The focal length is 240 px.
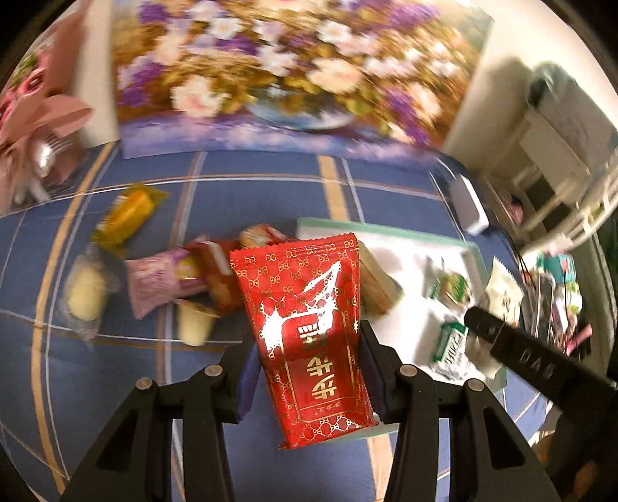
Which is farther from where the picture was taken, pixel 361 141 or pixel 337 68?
pixel 361 141

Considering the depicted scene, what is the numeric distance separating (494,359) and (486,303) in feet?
0.14

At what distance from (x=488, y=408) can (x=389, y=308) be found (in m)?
0.17

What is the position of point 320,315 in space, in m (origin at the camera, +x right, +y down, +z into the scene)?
(0.005, 0.023, 0.105)

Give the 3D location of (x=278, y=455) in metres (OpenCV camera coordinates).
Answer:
(-0.028, 0.183, 0.171)

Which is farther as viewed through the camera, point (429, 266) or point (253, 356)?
point (429, 266)

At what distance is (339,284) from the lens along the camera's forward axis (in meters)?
0.11

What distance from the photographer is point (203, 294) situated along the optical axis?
0.23 m

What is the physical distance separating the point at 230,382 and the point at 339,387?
58mm

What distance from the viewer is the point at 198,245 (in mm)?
204

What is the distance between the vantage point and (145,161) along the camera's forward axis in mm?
304

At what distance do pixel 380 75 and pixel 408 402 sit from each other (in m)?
0.39

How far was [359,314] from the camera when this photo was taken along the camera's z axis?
10.8 cm

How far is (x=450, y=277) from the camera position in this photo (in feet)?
0.91

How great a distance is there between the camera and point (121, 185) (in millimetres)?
274

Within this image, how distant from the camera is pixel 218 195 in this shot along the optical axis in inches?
11.63

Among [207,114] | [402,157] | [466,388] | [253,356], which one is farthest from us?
[402,157]

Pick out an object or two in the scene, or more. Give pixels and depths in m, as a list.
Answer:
- red gold-printed foil packet (305,328): 0.103 m
